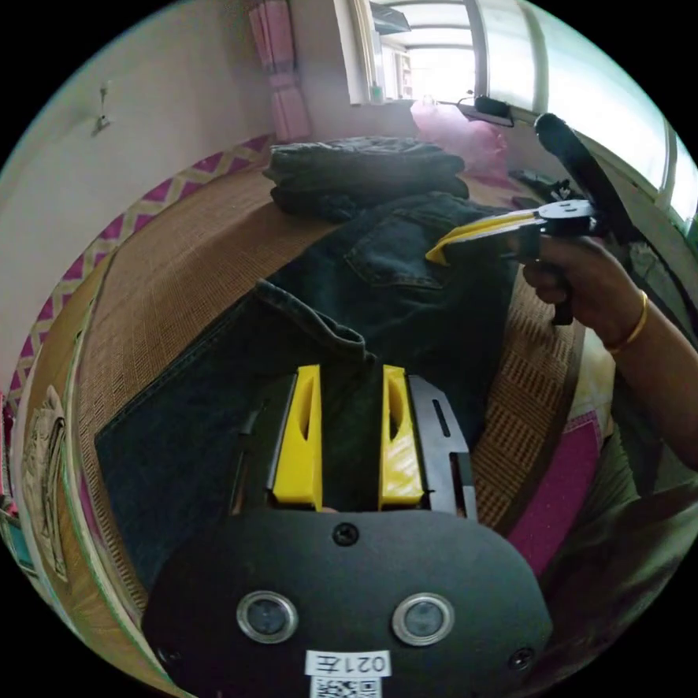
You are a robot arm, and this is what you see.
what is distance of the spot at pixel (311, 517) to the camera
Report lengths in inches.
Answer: 2 inches.
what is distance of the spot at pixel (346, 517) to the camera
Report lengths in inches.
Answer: 2 inches.
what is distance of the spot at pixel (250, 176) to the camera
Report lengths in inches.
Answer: 34 inches.
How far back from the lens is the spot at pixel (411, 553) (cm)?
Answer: 4 centimeters.
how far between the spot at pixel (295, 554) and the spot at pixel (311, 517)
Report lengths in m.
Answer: 0.01 meters.
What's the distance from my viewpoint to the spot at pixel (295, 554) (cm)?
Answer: 4 centimeters.
